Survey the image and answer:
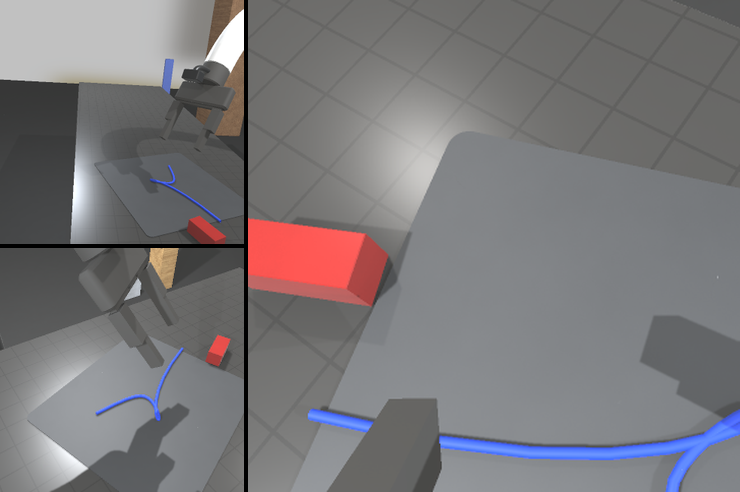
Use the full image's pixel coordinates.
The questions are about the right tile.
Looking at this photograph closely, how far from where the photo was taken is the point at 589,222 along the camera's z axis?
30.6 centimetres

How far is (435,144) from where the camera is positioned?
35.2cm

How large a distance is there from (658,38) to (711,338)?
0.20 meters

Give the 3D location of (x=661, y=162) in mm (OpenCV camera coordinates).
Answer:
(95, -48, 313)

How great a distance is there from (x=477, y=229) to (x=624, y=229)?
8.2cm

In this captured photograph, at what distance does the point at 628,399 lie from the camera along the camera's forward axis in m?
0.27

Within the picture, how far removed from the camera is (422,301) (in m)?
0.31

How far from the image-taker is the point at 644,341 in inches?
10.80

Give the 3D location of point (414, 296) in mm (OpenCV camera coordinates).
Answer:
(-41, 27, 313)

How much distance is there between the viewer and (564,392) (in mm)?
274

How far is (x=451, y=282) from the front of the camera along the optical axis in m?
0.31

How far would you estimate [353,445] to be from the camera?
28.9cm

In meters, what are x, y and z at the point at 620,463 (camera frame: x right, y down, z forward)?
(0.058, 0.100, 0.255)

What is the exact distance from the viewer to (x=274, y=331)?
0.33m
